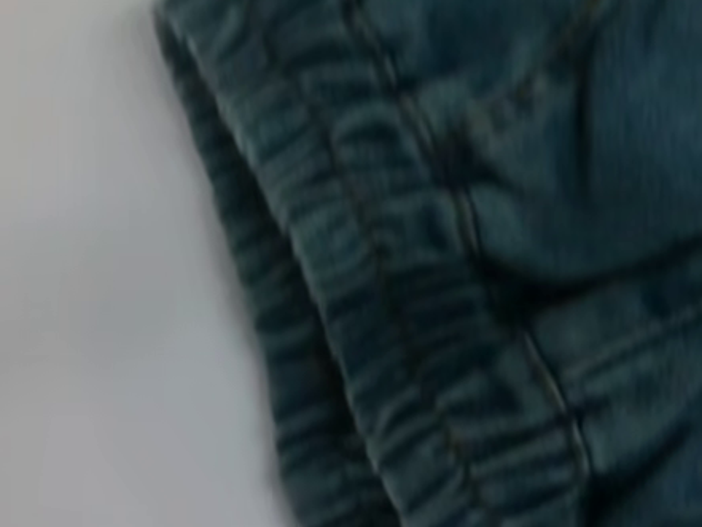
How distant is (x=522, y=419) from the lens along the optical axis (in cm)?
22.7

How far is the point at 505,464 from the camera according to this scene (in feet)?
0.739

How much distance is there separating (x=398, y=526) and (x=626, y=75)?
0.124m

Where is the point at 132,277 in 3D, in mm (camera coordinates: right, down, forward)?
(-56, 4, 247)

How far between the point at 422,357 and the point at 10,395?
10.5 centimetres

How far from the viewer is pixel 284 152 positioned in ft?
0.778

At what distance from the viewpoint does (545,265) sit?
23.7 cm

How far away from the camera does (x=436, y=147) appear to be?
242 millimetres

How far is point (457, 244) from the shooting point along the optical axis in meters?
0.235

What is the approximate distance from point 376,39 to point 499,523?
121 mm

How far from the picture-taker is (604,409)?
22.7 centimetres

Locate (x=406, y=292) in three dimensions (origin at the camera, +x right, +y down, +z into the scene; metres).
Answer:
(0.013, 0.007, 0.234)

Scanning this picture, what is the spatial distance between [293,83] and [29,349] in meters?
0.095

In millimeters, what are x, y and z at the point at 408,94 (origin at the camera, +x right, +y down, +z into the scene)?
(14, -42, 244)

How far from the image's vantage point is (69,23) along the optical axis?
0.850 feet

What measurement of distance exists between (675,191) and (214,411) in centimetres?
12.5

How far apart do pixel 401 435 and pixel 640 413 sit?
5.5cm

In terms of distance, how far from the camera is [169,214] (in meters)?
0.249
